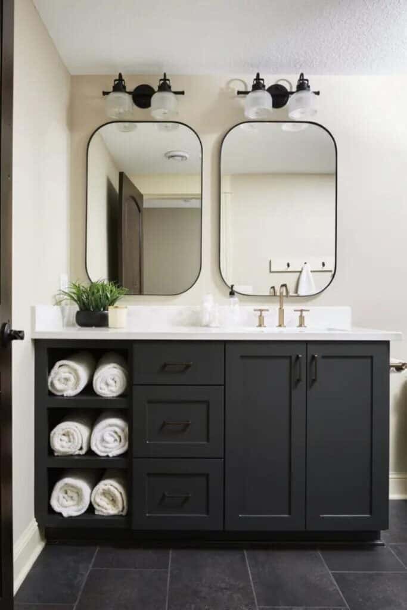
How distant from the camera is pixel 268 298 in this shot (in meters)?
2.30

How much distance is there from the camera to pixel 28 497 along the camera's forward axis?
169 centimetres

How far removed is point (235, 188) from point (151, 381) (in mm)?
1156

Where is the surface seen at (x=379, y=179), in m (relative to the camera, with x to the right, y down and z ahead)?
(0.96, -0.68, 2.30)

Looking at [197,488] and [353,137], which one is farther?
[353,137]

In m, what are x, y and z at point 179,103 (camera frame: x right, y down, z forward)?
(-0.13, -1.09, 2.30)

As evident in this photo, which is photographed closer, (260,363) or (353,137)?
(260,363)

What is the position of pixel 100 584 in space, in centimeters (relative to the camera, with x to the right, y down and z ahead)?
(-37, 101, 153)

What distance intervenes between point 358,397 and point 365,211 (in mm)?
1067

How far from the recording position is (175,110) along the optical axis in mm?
2232

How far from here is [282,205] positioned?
2.28m

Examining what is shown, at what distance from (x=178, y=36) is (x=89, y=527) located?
7.21ft

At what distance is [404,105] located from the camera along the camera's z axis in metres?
2.29

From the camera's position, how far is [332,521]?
1.75 meters

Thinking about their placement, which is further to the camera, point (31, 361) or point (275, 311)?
point (275, 311)

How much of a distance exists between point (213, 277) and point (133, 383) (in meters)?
0.80

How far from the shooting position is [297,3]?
1.75m

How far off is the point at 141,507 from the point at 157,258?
1.21 meters

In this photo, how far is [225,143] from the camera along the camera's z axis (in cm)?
228

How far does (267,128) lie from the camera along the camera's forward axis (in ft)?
7.48

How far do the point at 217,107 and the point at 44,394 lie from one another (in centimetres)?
170
